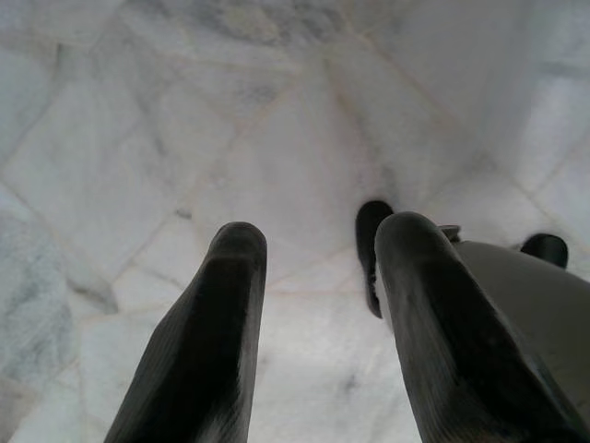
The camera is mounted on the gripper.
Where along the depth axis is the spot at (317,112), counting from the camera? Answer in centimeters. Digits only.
61.9

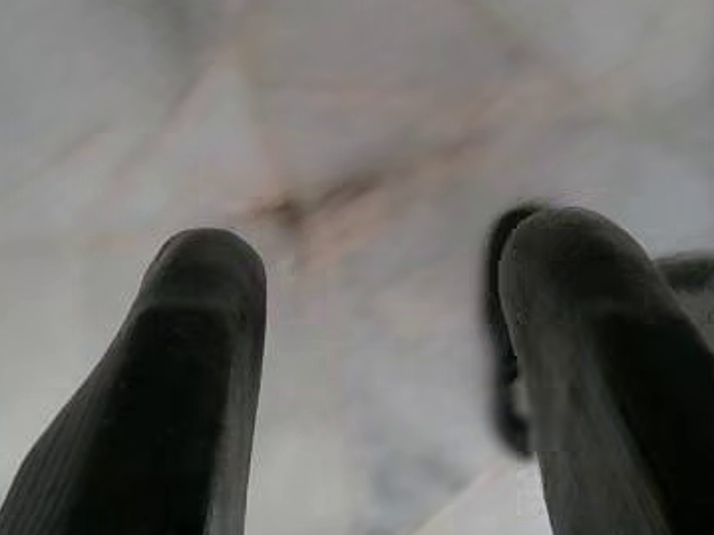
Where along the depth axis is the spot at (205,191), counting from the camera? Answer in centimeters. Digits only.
63.0

